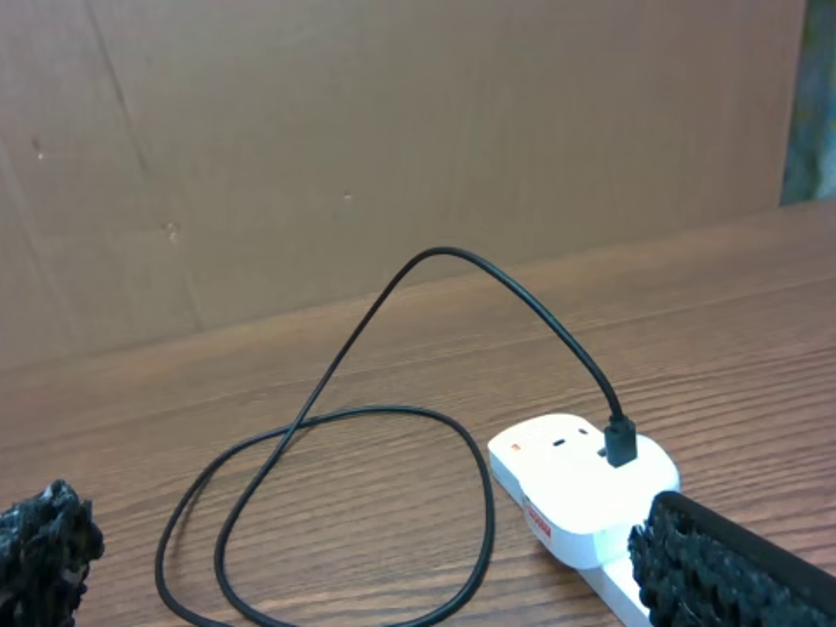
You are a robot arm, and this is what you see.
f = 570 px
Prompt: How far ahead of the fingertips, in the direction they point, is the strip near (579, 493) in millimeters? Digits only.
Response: 130

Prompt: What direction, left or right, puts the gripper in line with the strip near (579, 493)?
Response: right

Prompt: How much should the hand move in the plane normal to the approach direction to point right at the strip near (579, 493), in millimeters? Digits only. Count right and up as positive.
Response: (94, -114)

